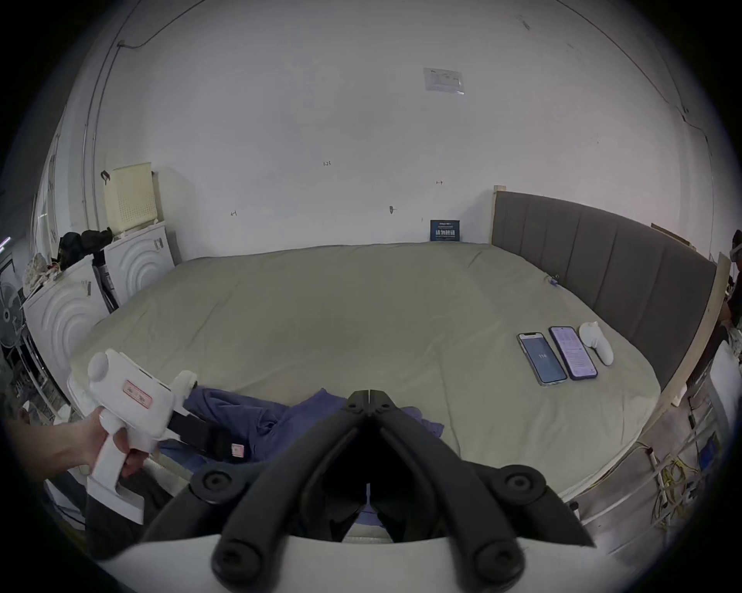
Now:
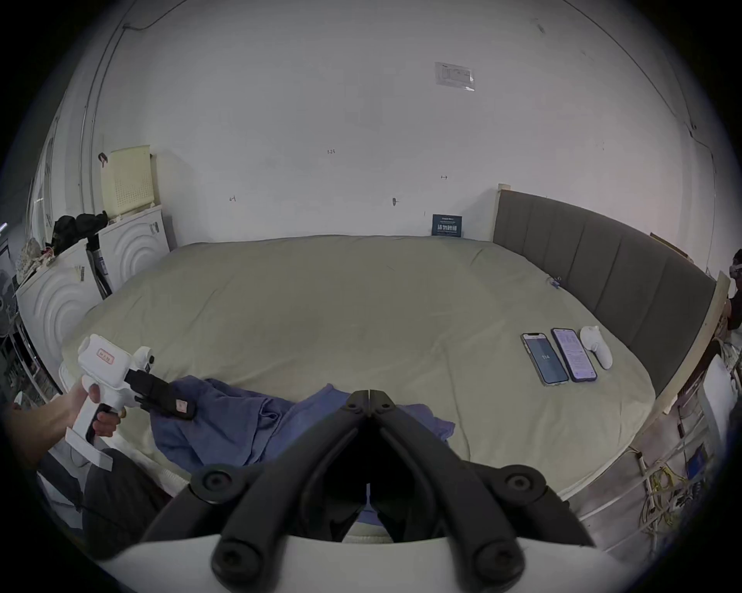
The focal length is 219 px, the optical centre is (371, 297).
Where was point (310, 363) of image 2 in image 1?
[307, 369]
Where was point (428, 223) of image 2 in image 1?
[426, 229]
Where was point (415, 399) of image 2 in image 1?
[407, 401]
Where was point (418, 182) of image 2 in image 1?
[413, 188]
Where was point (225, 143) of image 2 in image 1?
[224, 159]
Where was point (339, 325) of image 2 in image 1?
[335, 332]
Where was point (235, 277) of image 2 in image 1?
[237, 290]
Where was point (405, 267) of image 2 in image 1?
[401, 274]
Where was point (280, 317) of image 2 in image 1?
[279, 327]
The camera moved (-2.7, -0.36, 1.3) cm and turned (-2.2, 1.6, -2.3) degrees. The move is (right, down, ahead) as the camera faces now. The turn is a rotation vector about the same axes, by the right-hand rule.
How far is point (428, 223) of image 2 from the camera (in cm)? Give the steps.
In image 1: (426, 229)
Lens distortion: small
With the camera's turn undone = (426, 229) rotated by (2.2, -1.6, 2.3) degrees = (423, 222)
Disparity in x = 423 - 428 = -5 px, too small to triangulate
Depth by eye: about 115.8 cm
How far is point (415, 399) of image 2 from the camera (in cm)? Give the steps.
In image 1: (407, 401)
Lens distortion: too large to triangulate
Depth by eye: about 31.1 cm
